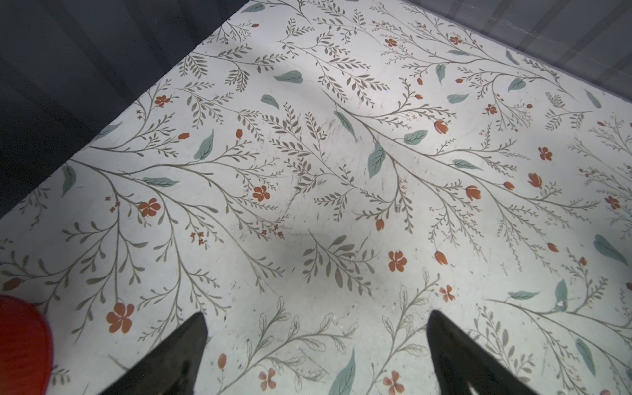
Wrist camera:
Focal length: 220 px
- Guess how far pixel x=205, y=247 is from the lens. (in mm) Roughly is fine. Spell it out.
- One hundred seventy-six millimetres.
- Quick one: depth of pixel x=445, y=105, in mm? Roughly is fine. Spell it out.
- Two hundred fifty-four millimetres.
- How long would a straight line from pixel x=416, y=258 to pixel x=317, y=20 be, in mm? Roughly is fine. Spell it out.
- Two hundred ninety-two millimetres.
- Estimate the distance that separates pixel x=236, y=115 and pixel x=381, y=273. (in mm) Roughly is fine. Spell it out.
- One hundred ninety-four millimetres.
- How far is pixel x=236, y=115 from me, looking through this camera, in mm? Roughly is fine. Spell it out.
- Two hundred twenty-four millimetres.
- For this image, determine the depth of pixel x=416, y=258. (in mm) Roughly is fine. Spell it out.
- One hundred eighty-eight millimetres.
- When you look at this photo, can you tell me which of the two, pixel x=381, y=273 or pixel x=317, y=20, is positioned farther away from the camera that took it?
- Pixel x=317, y=20.
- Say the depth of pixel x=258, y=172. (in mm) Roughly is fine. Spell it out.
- Two hundred three millimetres.
